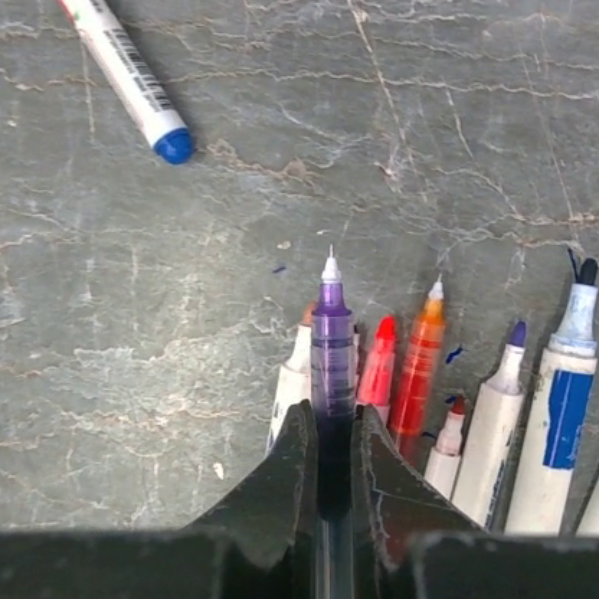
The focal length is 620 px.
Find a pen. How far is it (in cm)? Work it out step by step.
Pixel: (566, 363)
Opposite edges: (536, 393), (586, 404)
Size in the image = √((586 - 536)² + (404 - 393)²) = 51 px
Real size ≈ 1.4 cm
Distance from the camera = focal length · real size / size in the image = 620 · 1.4 / 51 = 17.0 cm
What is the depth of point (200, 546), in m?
0.036
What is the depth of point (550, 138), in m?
0.175
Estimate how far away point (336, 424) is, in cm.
13.0
